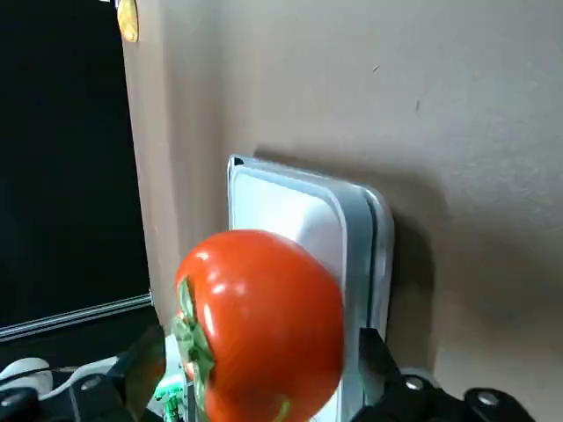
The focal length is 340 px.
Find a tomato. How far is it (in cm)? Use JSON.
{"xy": [266, 301], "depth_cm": 12.7}
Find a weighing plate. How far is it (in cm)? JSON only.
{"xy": [339, 219], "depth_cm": 15.0}
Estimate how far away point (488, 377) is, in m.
0.135
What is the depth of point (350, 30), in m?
0.177
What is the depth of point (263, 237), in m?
0.152
